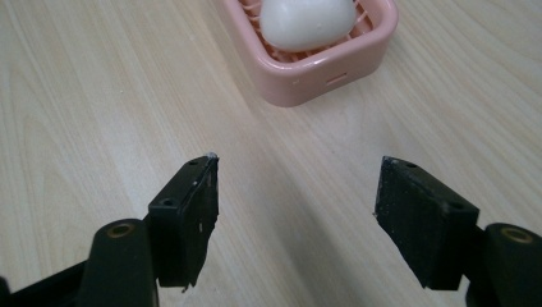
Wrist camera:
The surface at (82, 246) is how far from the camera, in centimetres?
15.4cm
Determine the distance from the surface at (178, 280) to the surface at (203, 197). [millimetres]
23mm
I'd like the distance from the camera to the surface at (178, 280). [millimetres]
71mm
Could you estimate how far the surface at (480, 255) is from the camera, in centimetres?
6.3cm
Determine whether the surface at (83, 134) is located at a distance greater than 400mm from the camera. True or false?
False
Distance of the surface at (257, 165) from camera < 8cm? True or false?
False
